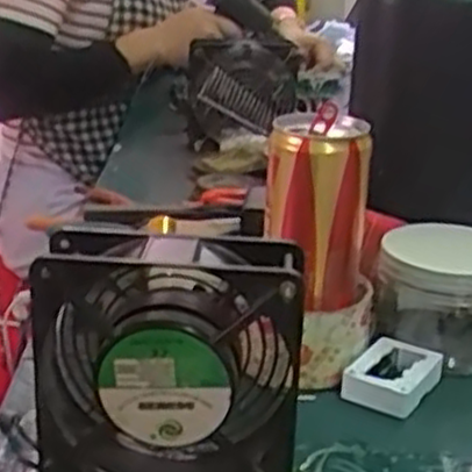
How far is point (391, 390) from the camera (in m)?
0.499
